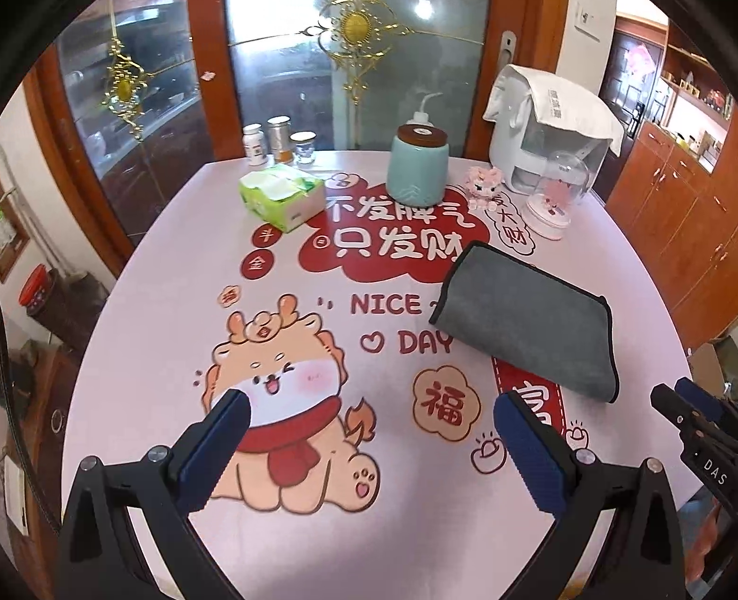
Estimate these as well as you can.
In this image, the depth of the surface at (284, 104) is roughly 59.0cm.
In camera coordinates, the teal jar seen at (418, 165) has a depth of 44.7cm.
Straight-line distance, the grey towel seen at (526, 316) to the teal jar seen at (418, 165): 29.5cm.
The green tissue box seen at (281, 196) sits 42.7cm from the camera.
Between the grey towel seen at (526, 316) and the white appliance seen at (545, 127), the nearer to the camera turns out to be the grey towel.
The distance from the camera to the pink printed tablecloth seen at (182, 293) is 39.0cm.
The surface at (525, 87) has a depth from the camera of 38.9cm.
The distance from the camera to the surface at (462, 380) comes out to 32.2cm.
